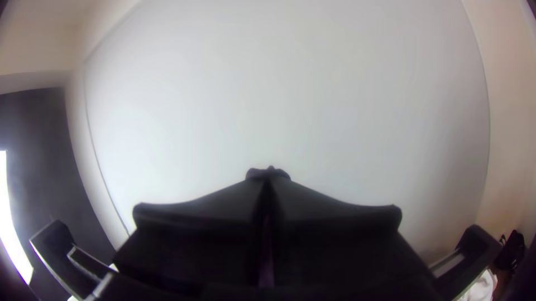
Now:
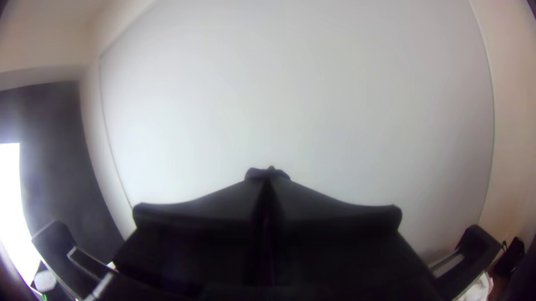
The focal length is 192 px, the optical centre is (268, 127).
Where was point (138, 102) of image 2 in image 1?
[121, 107]
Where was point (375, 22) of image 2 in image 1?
[363, 17]
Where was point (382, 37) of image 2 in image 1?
[371, 33]
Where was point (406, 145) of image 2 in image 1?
[399, 145]
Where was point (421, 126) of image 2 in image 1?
[414, 125]
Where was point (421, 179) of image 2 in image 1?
[416, 179]
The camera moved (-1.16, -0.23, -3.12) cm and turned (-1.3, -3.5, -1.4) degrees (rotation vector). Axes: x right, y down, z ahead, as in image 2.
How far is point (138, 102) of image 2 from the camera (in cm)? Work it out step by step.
Same point in image 1: (121, 107)
Lens distortion: too large to triangulate
Estimated depth ≈ 73.8 cm
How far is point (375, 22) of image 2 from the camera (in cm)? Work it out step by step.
Same point in image 1: (363, 17)
Lens distortion: too large to triangulate
Estimated depth ≈ 42.7 cm
